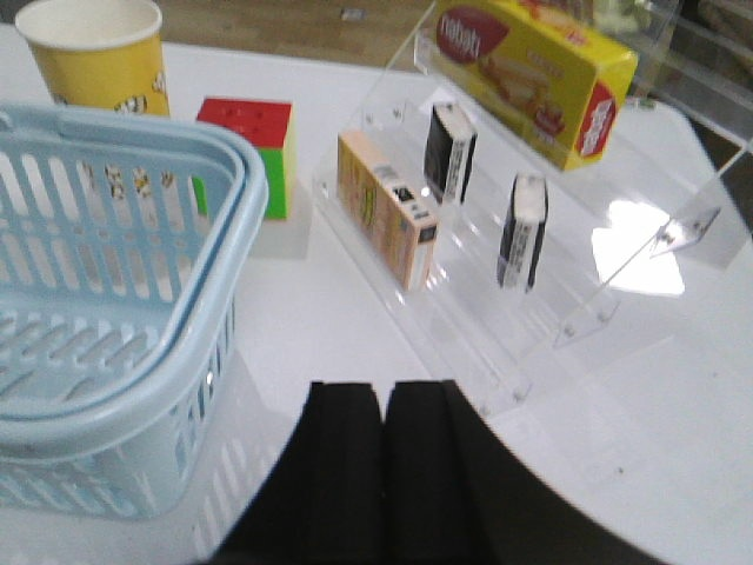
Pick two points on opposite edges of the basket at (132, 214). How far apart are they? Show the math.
True size: about 25.1 cm
Edge pixels: (133, 117), (133, 518)
Size in pixels = 518 - 117 = 401 px
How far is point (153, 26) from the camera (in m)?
0.498
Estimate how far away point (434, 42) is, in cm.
53.2
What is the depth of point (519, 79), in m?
0.445
